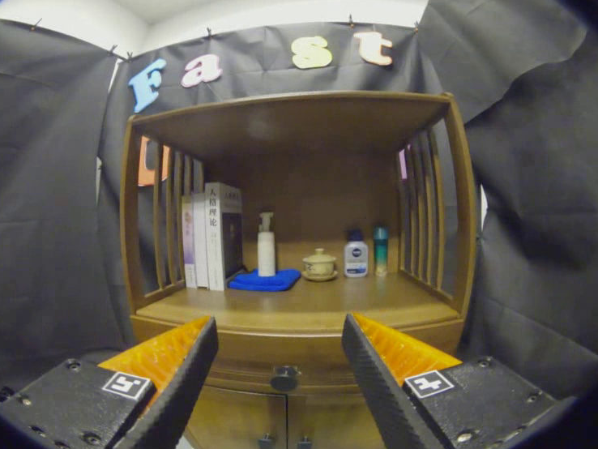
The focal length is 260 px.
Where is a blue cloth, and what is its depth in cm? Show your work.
Position in the image: (248, 282)
Opposite edges: (231, 281), (296, 279)
Size in pixels = sqrt((296 - 231)^2 + (281 - 279)^2) = 65 px
Actual size ≈ 15.2 cm
Depth = focal length * actual size / size in pixels = 260 * 15.2 / 65 = 60.8 cm
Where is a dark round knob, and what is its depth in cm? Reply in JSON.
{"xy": [284, 381], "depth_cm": 30.0}
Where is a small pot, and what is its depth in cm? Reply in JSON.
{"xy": [320, 262], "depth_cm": 61.2}
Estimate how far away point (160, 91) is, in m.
1.20
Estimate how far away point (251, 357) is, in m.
0.34
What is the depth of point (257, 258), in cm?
70.8
